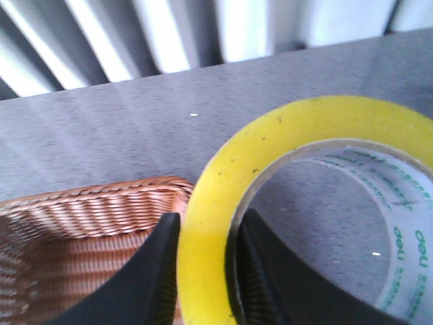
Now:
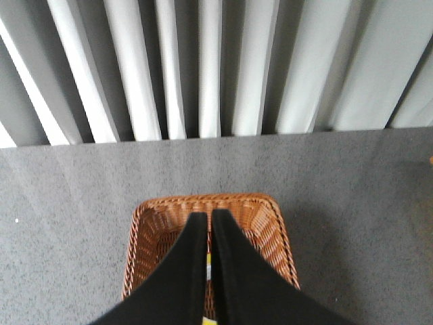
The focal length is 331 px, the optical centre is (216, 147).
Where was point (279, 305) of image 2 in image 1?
on the gripper
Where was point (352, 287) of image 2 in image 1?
hidden
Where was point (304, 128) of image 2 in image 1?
[260, 51]
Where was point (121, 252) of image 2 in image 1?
out of view
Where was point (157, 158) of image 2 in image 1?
[44, 123]
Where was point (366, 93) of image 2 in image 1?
out of view
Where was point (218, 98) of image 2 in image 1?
[111, 19]
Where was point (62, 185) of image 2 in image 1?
out of view
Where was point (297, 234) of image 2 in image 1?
hidden
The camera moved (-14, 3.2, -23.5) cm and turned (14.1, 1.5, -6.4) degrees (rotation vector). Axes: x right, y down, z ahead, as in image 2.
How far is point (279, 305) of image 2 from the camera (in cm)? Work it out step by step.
Match in image 1: it moves with the camera, so can't triangulate
Depth by eye ≈ 6.3 cm
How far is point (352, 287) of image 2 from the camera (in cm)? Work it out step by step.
Match in image 1: hidden, so can't triangulate
Depth by eye ≈ 53.0 cm
